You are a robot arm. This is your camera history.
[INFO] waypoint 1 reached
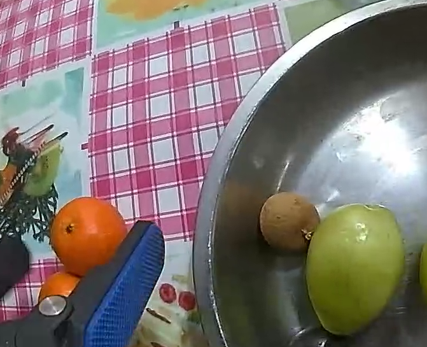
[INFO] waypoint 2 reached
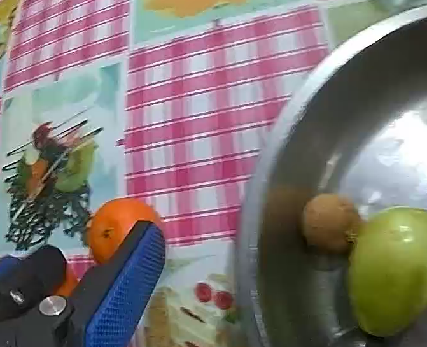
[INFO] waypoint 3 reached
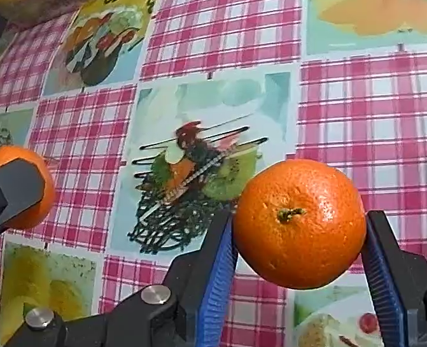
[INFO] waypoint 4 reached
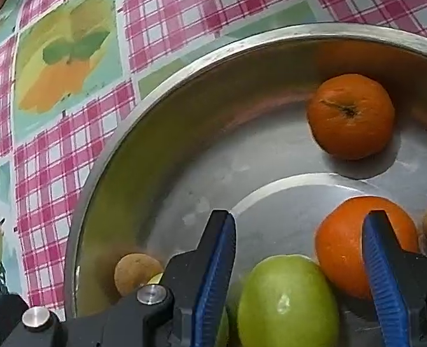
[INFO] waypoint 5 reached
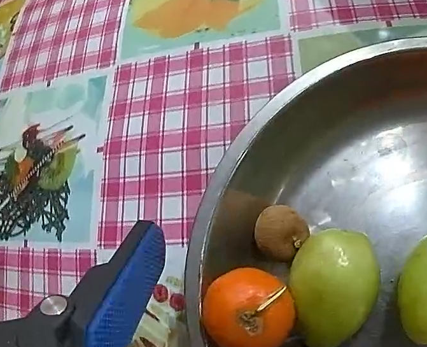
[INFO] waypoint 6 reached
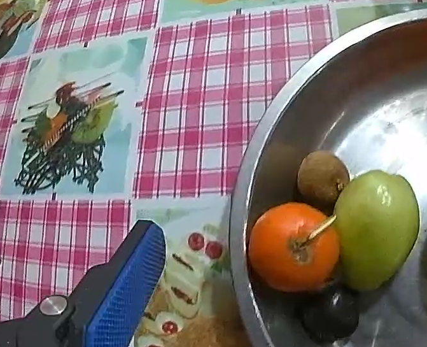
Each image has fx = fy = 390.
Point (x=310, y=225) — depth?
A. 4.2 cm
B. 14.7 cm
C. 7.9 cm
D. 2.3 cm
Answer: B.
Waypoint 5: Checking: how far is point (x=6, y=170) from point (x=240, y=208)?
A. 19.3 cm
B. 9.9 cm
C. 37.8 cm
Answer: A.
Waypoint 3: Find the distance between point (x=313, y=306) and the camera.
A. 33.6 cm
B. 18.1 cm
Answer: B.
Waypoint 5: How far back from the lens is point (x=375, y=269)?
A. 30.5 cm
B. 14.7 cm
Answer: B.
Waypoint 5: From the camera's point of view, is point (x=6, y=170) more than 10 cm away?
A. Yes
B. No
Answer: A.
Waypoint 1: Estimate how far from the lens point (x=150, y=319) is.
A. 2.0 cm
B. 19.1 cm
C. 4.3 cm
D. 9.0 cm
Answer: B.
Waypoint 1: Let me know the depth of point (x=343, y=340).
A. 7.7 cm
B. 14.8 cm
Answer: B.
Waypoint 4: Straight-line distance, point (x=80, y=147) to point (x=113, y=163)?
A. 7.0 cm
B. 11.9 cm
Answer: A.
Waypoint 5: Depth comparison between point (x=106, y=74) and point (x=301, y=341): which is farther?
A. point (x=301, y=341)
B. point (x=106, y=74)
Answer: B.
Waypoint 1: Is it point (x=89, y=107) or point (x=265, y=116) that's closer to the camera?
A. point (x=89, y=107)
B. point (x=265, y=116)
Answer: B.
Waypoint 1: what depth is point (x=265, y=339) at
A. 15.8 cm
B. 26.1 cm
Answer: A.
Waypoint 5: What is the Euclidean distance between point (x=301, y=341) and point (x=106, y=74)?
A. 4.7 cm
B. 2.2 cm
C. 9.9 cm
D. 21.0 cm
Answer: D.
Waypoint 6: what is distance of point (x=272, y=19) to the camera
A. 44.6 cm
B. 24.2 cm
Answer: B.
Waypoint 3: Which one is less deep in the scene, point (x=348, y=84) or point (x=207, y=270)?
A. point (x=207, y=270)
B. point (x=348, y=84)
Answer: A.
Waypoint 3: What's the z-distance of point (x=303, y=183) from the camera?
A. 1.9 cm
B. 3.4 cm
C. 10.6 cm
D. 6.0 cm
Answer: C.
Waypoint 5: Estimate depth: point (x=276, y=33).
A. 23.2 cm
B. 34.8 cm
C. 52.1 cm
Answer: A.
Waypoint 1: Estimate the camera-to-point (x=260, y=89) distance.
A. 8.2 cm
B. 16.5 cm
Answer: B.
